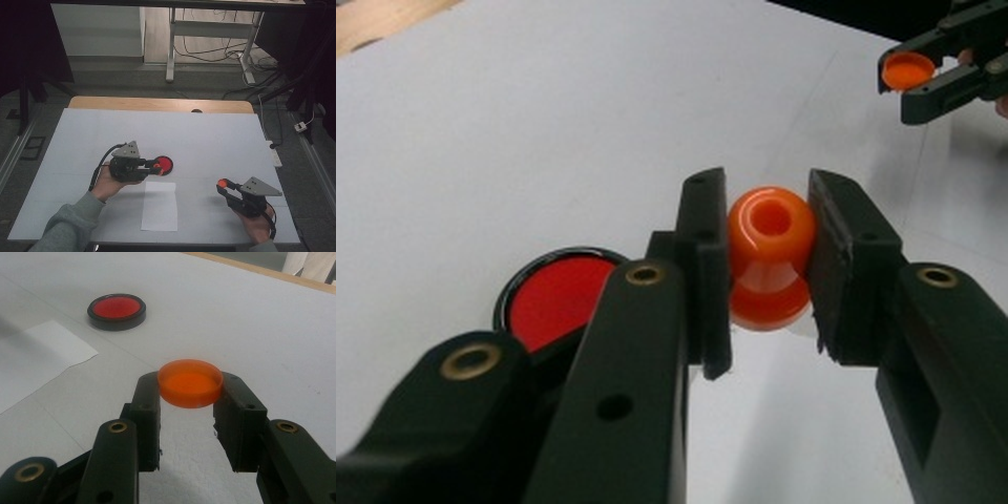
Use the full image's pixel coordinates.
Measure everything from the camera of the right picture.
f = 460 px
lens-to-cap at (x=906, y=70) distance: 24.9 cm
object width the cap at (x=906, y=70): 2.7 cm
